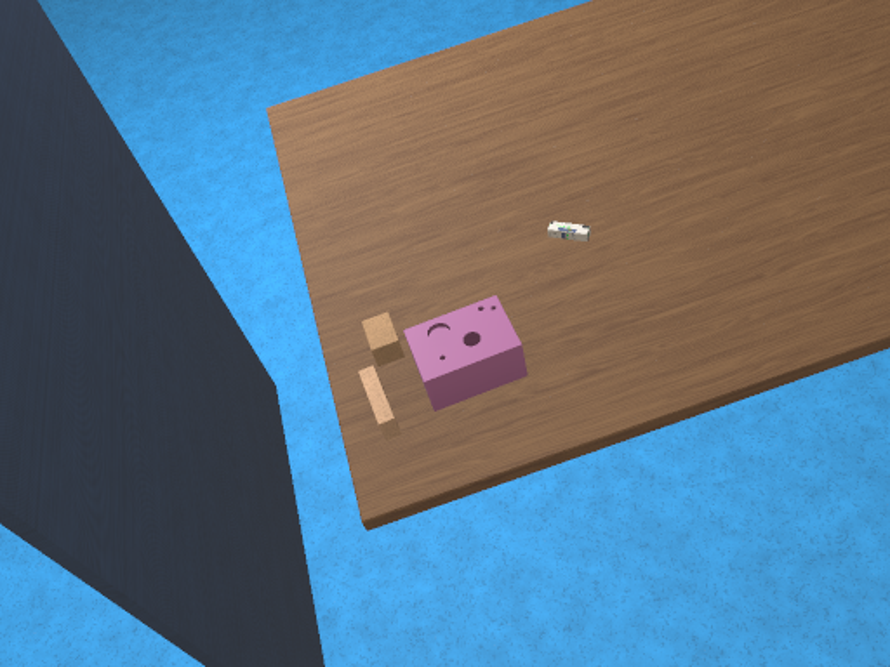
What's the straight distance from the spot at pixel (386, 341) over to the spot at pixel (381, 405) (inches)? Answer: about 4.5 inches
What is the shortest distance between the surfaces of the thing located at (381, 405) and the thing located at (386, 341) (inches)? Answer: about 1.1 inches
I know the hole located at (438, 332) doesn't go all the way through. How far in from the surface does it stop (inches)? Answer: about 0.4 inches
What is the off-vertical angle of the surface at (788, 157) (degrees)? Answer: about 90 deg
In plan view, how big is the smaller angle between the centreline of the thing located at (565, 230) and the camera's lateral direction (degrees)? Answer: about 21 deg
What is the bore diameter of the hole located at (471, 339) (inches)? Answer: about 1.0 inches
